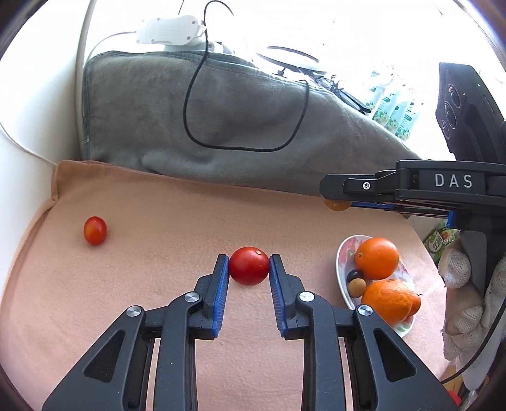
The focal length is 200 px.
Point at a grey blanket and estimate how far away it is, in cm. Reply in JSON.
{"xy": [132, 95], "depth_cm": 19.9}
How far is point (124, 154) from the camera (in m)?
0.256
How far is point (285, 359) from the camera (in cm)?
14.9
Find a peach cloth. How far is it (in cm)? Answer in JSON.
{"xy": [169, 227], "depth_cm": 23.1}
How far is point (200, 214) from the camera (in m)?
0.263
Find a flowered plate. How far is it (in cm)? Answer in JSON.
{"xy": [345, 261], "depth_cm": 24.5}
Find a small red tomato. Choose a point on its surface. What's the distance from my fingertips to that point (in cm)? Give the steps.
Where the fingertips would meet: pixel (249, 261), depth ≈ 13.1 cm
Small red tomato: pixel (248, 264), depth ≈ 10.9 cm
Forward = object depth − fingertip depth = 10.9 − 13.1 = -2.2 cm
Right of the fingertips ≈ 0.0 cm
Down from the fingertips ≈ -0.3 cm
Total distance = √(forward² + right² + down²) = √((-2.2)² + 0.0² + (-0.3)²) = 2.2 cm
